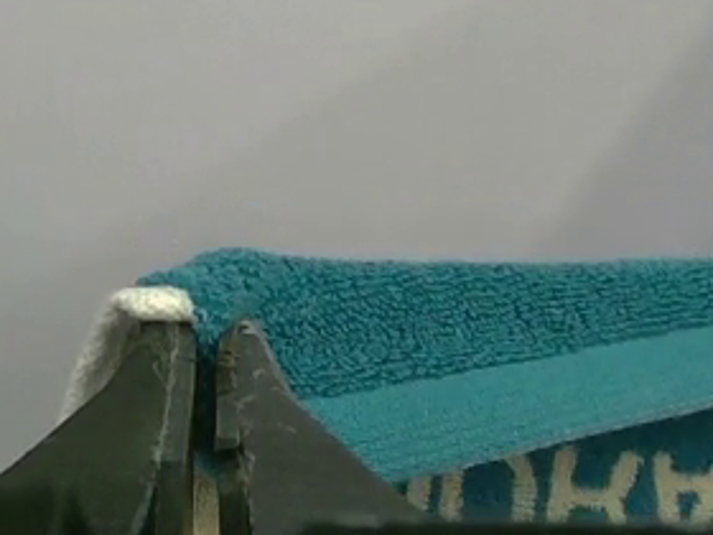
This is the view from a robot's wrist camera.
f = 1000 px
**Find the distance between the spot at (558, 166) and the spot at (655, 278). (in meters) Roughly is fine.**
0.69

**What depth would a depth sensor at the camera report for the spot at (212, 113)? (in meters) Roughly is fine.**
0.70

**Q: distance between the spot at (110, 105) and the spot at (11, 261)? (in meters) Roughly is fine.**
0.13

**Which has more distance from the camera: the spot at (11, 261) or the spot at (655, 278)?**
spot at (11, 261)

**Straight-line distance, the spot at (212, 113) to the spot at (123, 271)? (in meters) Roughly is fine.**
0.13

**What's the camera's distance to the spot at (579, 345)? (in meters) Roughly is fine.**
0.19

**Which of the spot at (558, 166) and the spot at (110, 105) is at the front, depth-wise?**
spot at (110, 105)

